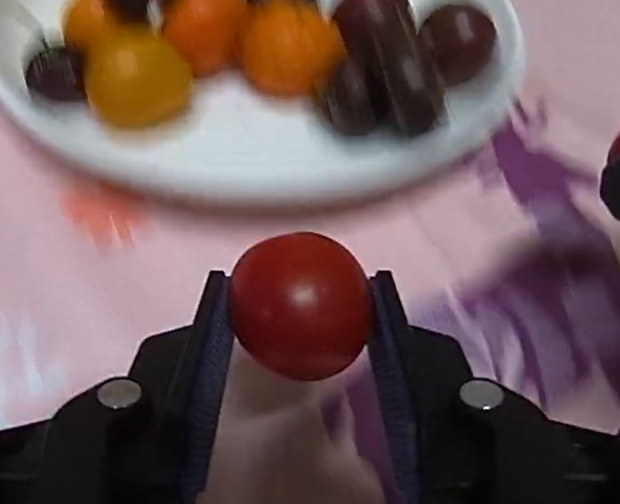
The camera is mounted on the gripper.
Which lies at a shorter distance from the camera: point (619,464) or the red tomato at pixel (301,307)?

point (619,464)

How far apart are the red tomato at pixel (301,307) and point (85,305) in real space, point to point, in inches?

3.8

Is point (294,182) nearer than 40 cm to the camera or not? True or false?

True.

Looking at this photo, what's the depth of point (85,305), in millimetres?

171

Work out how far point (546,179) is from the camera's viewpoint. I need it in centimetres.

22.8

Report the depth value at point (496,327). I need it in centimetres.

18.9

